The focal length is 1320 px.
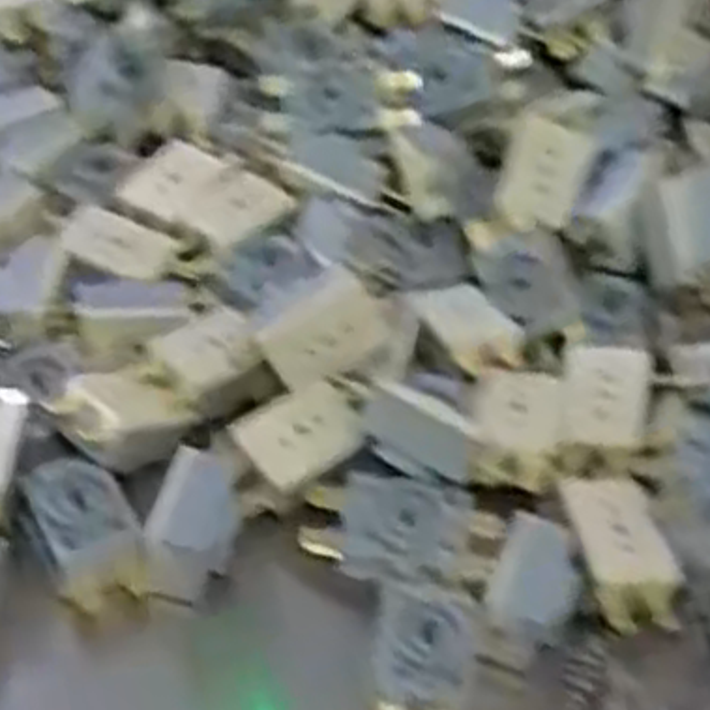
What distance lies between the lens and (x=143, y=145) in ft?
1.694

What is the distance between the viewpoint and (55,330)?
435mm

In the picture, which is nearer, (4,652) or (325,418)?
(4,652)

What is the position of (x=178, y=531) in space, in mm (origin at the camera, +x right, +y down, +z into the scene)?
(-50, 50, 371)

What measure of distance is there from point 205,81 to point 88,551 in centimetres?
25.3

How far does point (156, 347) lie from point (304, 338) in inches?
1.94

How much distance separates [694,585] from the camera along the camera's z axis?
15.41 inches

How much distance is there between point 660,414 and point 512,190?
3.95 inches

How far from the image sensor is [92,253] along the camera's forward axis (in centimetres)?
46.4

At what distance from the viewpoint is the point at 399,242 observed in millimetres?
484

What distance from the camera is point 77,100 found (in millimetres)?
518

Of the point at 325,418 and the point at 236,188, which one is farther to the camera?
the point at 236,188

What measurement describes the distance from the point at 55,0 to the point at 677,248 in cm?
28.6

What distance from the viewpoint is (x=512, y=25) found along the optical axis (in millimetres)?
540

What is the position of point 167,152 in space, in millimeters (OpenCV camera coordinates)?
(-71, -76, 498)

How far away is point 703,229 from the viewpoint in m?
0.459

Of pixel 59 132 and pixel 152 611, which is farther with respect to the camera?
pixel 59 132

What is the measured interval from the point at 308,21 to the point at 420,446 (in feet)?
0.793

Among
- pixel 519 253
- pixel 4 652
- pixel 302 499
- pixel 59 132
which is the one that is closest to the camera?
pixel 4 652

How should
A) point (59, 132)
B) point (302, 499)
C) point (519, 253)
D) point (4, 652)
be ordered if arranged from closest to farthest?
point (4, 652), point (302, 499), point (519, 253), point (59, 132)

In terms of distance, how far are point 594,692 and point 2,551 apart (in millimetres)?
173

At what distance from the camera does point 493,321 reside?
456 millimetres

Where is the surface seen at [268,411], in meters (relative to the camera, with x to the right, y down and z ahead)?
(-0.027, 0.018, 0.413)
